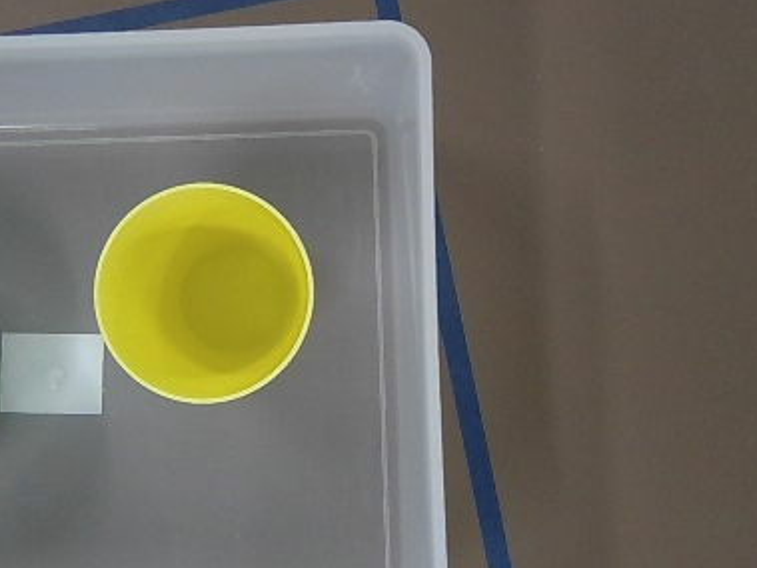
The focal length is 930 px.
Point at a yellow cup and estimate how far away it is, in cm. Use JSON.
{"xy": [204, 273], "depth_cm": 39.9}
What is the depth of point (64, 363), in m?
0.40
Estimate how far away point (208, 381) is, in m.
0.35
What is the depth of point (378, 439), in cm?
39.9
